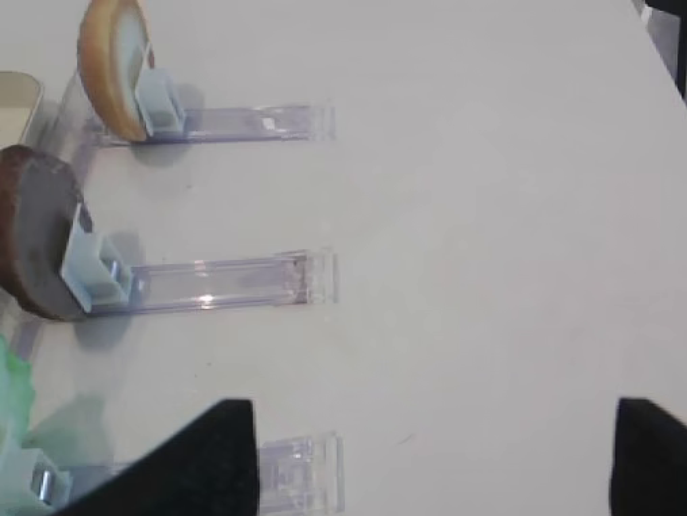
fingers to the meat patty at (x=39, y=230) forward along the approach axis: 21.9cm
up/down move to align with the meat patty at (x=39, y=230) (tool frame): Down: 2.0cm
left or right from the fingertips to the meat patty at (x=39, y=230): Left
